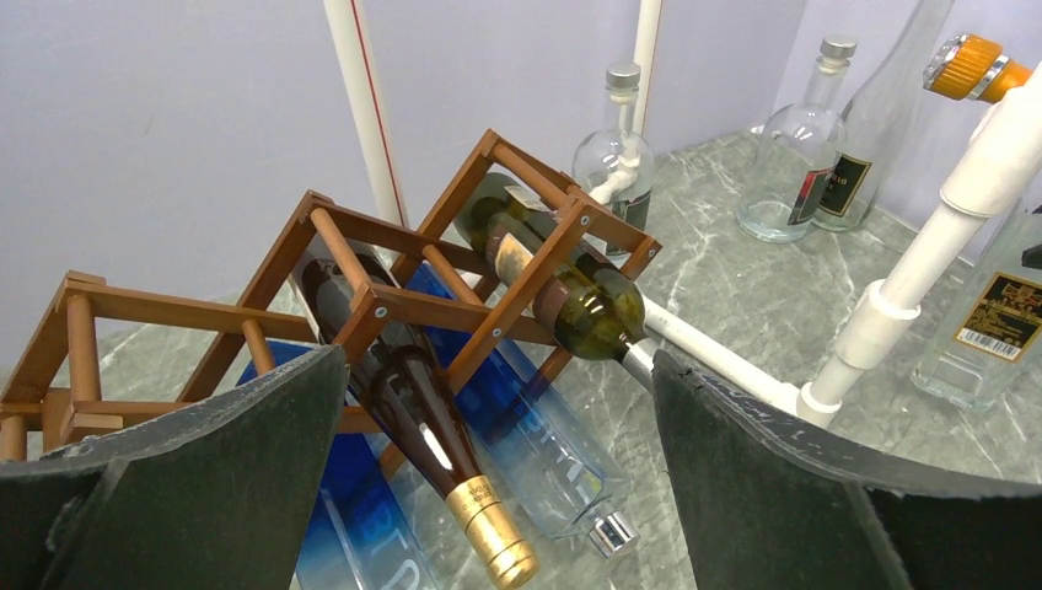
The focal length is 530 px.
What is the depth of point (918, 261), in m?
0.342
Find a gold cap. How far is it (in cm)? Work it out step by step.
Pixel: (500, 546)
Opposite edges: (474, 545), (513, 522)
Span in pixels = √((513 − 474)² + (545 − 522)²) = 45 px
True span ≈ 2.6 cm
Depth = focal length × true span ÷ span in pixels = 530 × 2.6 ÷ 45 = 30.6 cm
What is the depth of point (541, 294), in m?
0.403
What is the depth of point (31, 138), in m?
0.470
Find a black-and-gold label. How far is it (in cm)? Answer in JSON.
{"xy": [1000, 326], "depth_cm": 42.1}
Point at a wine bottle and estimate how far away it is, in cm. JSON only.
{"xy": [399, 387], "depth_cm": 36.0}
